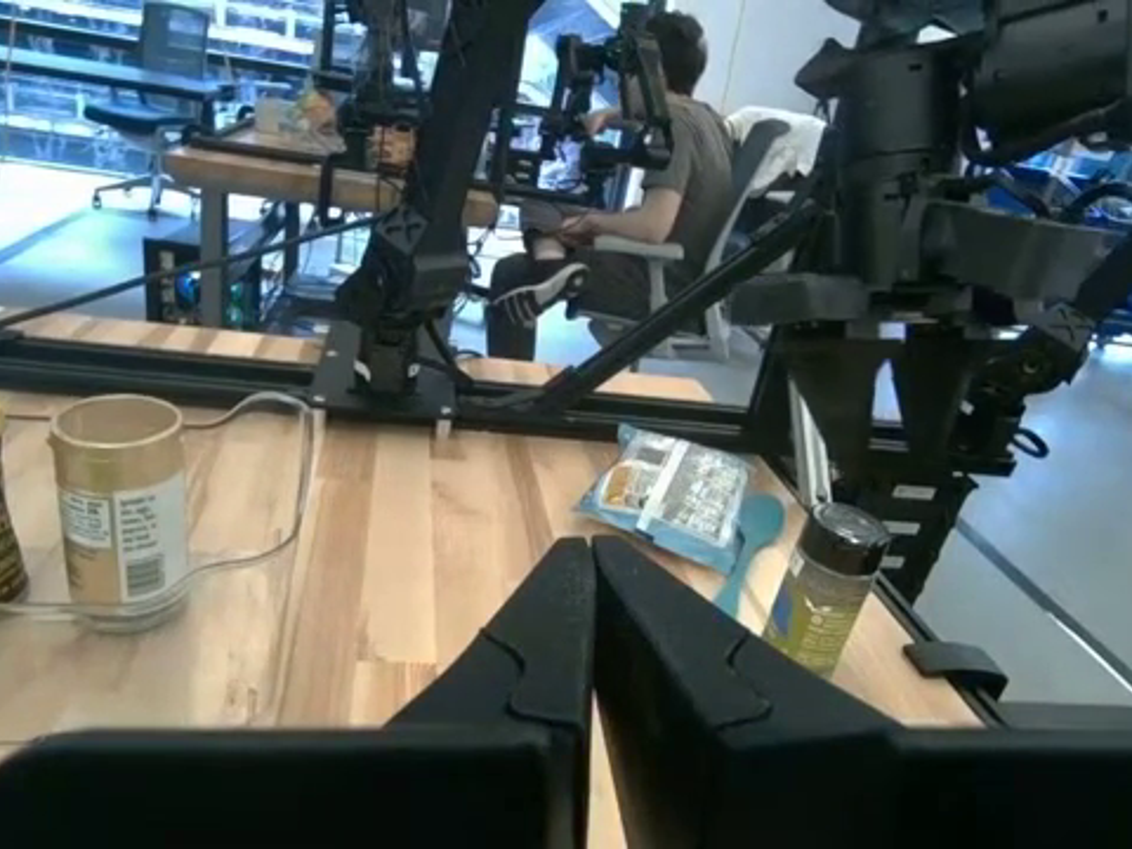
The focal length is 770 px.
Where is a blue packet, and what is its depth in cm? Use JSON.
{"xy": [668, 496], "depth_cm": 55.9}
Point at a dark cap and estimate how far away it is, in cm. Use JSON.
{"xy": [845, 538], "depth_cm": 41.1}
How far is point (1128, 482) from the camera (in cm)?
303.4
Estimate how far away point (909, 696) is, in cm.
45.6
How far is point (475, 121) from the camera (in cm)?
55.5
